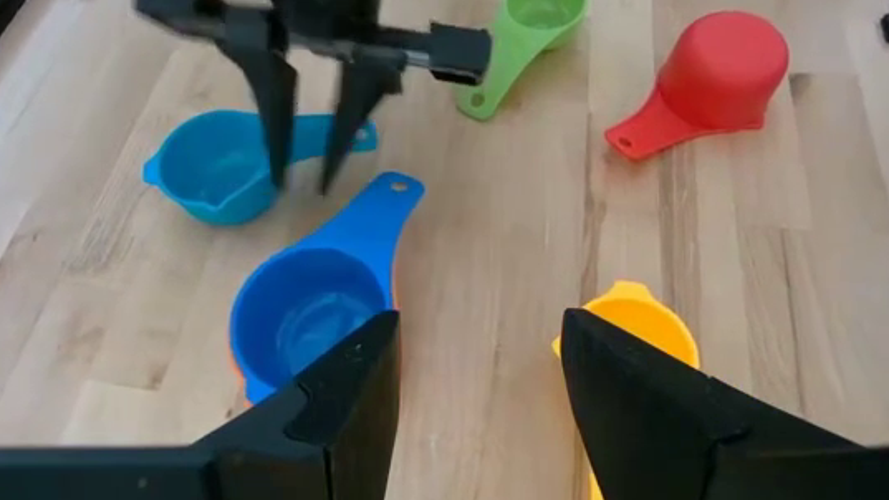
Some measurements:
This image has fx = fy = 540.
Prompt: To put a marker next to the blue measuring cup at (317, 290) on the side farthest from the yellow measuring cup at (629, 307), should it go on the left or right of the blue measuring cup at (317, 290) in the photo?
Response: left

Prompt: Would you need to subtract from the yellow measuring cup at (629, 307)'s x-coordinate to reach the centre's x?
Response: yes

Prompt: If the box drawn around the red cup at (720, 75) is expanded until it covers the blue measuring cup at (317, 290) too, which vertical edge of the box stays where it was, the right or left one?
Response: right

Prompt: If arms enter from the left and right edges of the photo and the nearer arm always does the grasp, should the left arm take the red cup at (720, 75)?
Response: no

